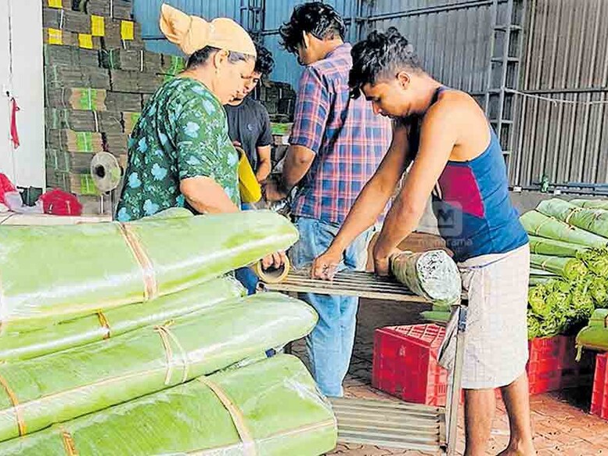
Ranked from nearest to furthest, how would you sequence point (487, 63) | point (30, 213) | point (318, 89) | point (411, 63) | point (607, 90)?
point (411, 63) → point (318, 89) → point (30, 213) → point (607, 90) → point (487, 63)

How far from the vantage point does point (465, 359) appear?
2.23 meters

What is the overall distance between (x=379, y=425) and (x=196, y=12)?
10387mm

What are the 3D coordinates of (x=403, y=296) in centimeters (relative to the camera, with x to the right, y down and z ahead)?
(28, 20, 183)

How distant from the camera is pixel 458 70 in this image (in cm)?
920

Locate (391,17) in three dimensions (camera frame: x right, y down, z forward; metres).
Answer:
(1.34, -3.22, 9.84)

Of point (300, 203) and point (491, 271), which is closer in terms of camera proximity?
point (491, 271)

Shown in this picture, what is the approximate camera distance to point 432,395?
336cm

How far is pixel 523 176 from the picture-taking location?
8.44 metres

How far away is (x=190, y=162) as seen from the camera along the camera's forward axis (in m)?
1.94

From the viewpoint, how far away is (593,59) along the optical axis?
7623 mm

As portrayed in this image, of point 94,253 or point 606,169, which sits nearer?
point 94,253

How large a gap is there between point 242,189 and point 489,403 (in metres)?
1.24

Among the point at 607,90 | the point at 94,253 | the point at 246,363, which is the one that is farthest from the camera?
the point at 607,90

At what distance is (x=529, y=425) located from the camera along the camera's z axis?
7.77 ft

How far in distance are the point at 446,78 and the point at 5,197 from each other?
22.0ft

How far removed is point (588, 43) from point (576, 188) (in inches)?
69.9

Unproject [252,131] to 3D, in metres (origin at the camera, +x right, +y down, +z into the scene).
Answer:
(-0.30, -0.56, 3.82)

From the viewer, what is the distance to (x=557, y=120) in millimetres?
8011

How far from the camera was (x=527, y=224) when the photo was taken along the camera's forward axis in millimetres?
4192

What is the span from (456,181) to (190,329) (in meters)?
1.25

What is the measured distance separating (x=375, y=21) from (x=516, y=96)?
2768 mm

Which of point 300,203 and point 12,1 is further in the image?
point 12,1
